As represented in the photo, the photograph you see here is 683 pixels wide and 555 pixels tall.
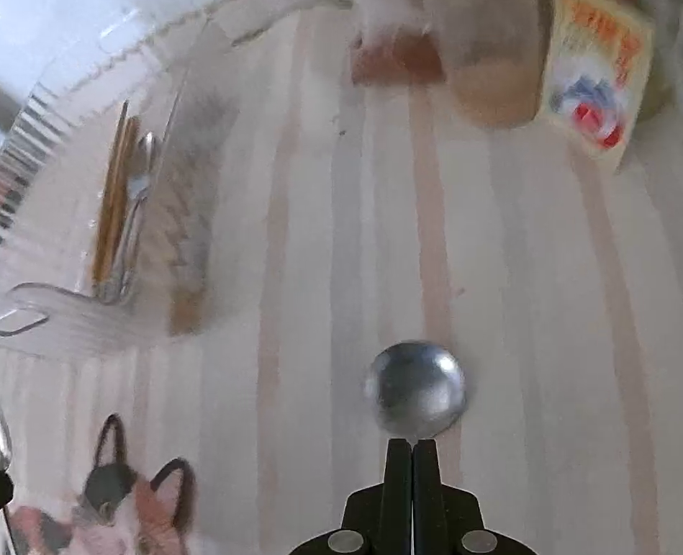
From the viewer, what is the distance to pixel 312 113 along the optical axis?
274 millimetres

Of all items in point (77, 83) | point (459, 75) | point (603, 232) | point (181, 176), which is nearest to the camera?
point (603, 232)

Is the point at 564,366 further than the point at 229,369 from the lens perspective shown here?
No

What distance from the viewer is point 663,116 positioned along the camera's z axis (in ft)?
0.610

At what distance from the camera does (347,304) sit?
0.212 metres

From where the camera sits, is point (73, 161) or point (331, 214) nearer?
point (331, 214)

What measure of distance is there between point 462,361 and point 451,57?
0.487ft

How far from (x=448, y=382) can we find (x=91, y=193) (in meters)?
0.350

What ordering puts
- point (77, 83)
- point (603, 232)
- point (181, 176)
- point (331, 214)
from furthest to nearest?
point (77, 83), point (181, 176), point (331, 214), point (603, 232)

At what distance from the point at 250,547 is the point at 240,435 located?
5.6 centimetres

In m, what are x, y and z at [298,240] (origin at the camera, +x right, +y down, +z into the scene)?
(-0.023, -0.020, 0.238)

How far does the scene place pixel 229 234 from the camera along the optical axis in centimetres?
26.0

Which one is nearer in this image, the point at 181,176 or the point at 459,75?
the point at 459,75

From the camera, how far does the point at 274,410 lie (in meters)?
0.206

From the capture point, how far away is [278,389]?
20.9cm

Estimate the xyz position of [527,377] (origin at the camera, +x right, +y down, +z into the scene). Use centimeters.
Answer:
(7.6, 4.0, 16.8)

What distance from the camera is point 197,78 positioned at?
30.0cm

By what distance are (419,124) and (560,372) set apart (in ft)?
0.505

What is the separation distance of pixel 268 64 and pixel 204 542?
0.324 meters

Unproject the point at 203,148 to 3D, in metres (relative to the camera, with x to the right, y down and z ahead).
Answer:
(-0.102, -0.094, 0.304)

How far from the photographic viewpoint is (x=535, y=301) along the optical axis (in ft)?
0.586

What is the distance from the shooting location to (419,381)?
0.605ft

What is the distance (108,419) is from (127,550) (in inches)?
3.27
